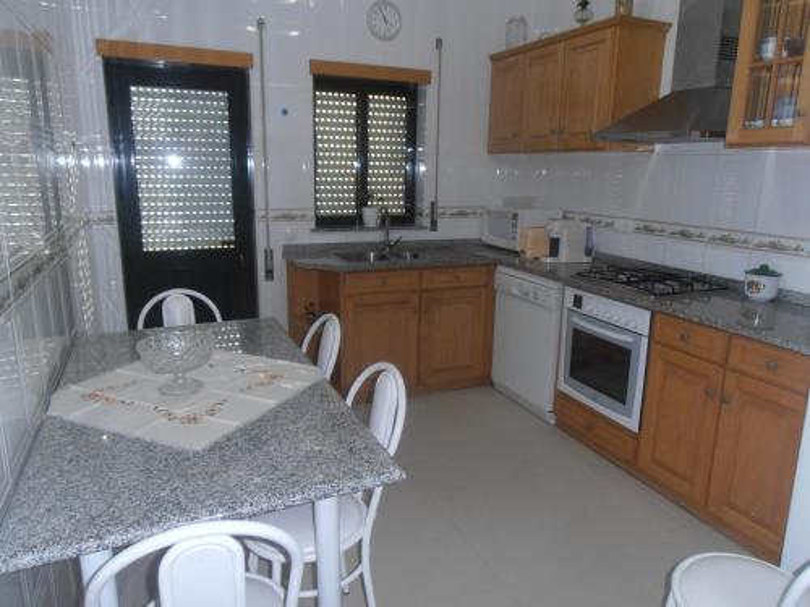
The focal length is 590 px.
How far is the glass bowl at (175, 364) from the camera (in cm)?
165.5
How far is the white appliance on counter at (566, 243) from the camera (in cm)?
347.9
